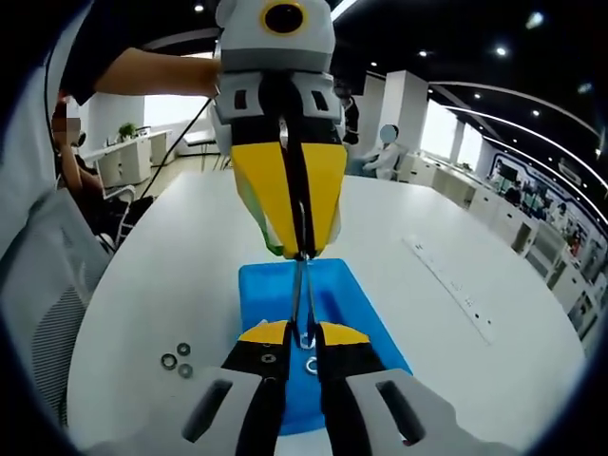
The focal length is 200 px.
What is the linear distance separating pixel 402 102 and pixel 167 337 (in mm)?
4570

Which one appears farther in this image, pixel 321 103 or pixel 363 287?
pixel 363 287

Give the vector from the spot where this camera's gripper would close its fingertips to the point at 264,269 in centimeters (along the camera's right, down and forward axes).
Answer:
(-4.8, -2.2, 8.5)

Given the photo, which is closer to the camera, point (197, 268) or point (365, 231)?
point (197, 268)

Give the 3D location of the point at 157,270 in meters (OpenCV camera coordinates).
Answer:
(-0.219, 0.056, 0.235)

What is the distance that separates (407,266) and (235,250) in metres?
0.30

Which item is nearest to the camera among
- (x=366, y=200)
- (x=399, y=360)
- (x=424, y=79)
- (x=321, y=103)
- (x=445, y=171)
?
(x=321, y=103)

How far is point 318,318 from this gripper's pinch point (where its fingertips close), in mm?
103

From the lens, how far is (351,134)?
89.01 inches

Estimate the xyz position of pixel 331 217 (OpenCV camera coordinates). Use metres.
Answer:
(0.010, -0.006, 0.079)

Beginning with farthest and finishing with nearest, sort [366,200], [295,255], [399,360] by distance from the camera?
1. [366,200]
2. [399,360]
3. [295,255]

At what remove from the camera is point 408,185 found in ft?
2.78

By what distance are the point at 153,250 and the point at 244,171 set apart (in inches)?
11.91

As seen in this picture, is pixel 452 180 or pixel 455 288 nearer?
pixel 455 288

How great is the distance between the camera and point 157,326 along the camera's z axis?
0.17m

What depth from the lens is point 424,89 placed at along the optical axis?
2.96 metres

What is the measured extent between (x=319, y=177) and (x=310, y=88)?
0.239ft

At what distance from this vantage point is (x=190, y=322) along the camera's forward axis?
7.24 inches

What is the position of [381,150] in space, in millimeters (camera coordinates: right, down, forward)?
(928, -1001, 2187)

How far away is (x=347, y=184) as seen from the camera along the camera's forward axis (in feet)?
2.22

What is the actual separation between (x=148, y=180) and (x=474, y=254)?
376.9cm

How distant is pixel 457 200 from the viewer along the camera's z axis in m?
2.61

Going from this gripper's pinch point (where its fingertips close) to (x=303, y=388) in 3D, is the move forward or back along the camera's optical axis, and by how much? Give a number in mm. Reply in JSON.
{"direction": "forward", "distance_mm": 20}

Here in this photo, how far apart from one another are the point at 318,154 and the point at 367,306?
0.16m

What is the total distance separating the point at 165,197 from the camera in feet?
1.42

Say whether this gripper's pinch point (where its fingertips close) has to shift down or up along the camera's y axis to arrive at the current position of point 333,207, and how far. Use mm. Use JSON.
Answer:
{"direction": "up", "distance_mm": 72}

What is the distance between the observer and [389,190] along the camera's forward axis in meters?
0.72
